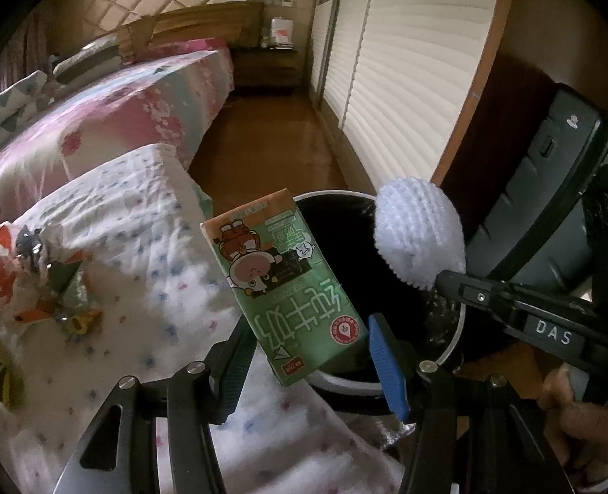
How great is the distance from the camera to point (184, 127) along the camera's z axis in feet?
2.43

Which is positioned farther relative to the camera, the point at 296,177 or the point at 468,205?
the point at 296,177

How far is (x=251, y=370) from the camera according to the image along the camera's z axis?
125 millimetres

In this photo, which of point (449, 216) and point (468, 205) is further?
point (468, 205)

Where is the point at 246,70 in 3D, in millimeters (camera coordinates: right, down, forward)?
(-505, -1520, 1725)

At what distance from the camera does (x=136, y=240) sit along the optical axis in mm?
171

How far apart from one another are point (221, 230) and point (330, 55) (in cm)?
178.6

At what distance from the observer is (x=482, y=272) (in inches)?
18.29

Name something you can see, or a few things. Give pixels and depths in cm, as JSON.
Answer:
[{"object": "quilt", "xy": [147, 237], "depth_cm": 17.4}, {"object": "green carton", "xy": [285, 286], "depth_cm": 10.8}, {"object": "bin", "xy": [341, 383], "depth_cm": 13.6}]

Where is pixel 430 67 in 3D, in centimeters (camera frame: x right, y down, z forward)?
(29.5, -43.4, 42.6)

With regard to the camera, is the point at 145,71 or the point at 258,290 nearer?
the point at 258,290

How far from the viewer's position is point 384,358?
85 millimetres

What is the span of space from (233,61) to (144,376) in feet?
7.58

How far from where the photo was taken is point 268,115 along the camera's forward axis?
1.61m

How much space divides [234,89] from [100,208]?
2.15 metres

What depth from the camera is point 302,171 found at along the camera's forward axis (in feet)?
3.80

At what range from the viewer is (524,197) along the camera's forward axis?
337 mm

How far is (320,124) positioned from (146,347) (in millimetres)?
1729
